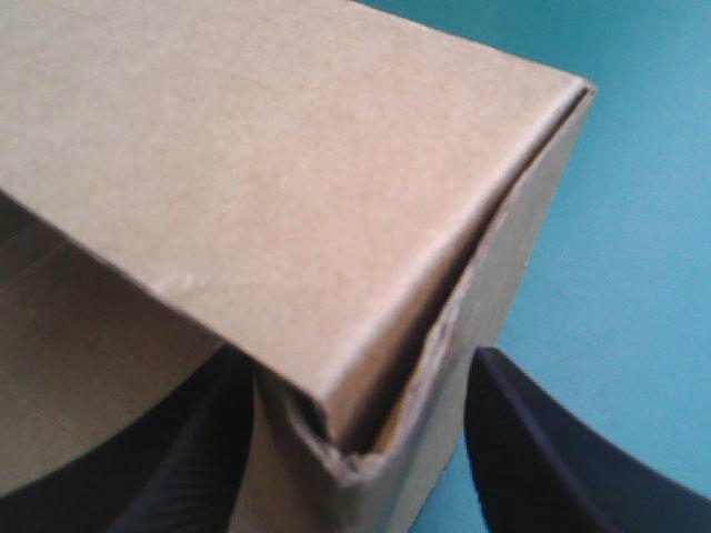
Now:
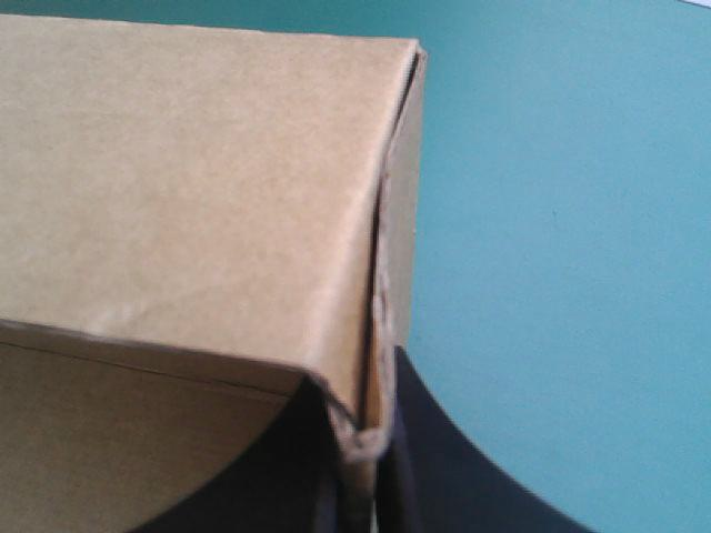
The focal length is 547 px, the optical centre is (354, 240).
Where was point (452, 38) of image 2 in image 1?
[664, 53]
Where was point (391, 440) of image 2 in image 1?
on the gripper
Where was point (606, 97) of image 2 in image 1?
out of view
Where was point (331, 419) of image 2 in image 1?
on the gripper
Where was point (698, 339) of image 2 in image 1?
out of view
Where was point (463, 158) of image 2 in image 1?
[666, 177]
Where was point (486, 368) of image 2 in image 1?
[673, 424]
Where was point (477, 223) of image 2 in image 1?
[677, 251]
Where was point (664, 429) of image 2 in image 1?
out of view
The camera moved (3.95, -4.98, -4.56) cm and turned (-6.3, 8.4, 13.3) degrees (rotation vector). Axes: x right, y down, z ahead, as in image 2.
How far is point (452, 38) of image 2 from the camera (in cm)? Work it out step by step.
Same point in image 1: (664, 53)
Lens distortion: small
Corrected for the turn = (664, 53) rotated by (6.3, -8.4, -13.3) degrees = (523, -60)
Disparity in y = -60 - 38 = -98 px
Pixels from centre = -60 - 240 = -300 px
Depth = (focal length * move down - pixels from centre * move ahead) / disparity = (547 * (-4.98) - (-300) * (-4.56)) / (-98) = (-2724.06 - 1368) / (-98) = -4092.06 / (-98) = 41.8 cm
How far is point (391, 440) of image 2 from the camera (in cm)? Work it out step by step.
Same point in image 1: it moves with the camera, so can't triangulate
Depth: about 8.1 cm
